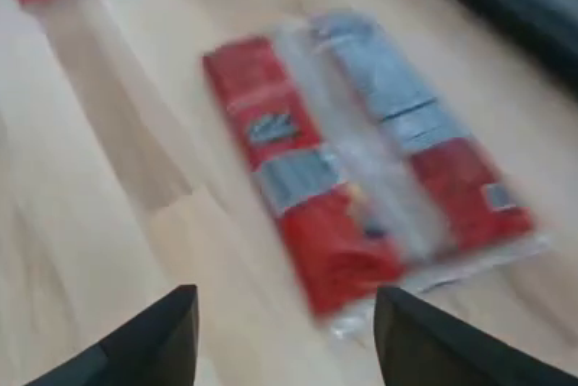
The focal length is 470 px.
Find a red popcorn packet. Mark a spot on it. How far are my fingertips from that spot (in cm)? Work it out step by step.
Where the fingertips would meet: pixel (290, 308), depth ≈ 10.9 cm
Red popcorn packet: pixel (398, 211), depth ≈ 19.9 cm
Forward = object depth - fingertip depth = 19.9 - 10.9 = 9.0 cm
Right of the fingertips ≈ 5.5 cm
Down from the fingertips ≈ -2.5 cm
Distance = sqrt(forward^2 + right^2 + down^2) = sqrt(9.0^2 + 5.5^2 + (-2.5)^2) = 10.8 cm
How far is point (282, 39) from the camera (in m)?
0.26
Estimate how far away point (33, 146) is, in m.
0.26
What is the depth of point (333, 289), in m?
0.19
